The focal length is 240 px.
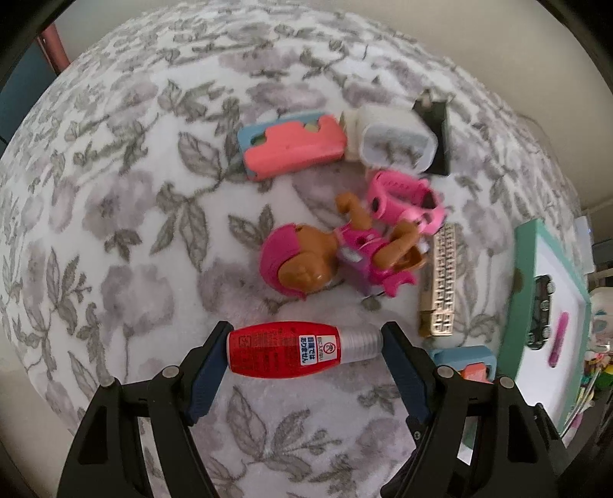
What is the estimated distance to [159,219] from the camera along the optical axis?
13.5 cm

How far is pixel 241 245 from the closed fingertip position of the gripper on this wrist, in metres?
0.060

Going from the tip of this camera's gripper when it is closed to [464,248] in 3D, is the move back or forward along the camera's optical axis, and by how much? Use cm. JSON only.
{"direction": "forward", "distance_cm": 3.1}

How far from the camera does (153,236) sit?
13.2cm

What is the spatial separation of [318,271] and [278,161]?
77mm

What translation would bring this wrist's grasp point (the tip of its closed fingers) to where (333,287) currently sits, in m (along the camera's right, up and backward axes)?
(0.017, 0.020, -0.012)

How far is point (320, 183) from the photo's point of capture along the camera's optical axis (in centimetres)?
15.4

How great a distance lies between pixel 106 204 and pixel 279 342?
0.168 metres

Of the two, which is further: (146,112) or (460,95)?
(460,95)

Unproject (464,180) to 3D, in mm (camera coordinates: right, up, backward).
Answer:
(150, 78, -176)

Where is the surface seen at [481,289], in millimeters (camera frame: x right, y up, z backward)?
(149, -22, -158)

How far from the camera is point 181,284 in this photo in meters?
0.130

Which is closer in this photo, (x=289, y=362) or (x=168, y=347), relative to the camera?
(x=289, y=362)

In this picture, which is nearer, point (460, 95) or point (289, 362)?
point (289, 362)

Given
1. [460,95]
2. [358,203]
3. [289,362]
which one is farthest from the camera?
[460,95]

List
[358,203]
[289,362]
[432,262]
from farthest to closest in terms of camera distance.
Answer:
[432,262] → [358,203] → [289,362]

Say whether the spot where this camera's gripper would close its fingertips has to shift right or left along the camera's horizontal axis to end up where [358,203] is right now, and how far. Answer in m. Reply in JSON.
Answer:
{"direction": "right", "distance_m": 0.028}

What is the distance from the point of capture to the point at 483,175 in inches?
7.01

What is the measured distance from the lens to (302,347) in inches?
3.67

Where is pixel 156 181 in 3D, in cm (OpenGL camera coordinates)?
(-10.8, 5.9, -13.9)

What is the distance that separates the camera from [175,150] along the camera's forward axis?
5.72 inches

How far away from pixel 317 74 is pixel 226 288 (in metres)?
0.212

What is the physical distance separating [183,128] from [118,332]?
16.2 cm

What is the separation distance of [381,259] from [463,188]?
0.497 feet

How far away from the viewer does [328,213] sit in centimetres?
15.1

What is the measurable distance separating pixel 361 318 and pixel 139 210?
0.553ft

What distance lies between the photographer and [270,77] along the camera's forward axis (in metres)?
0.170
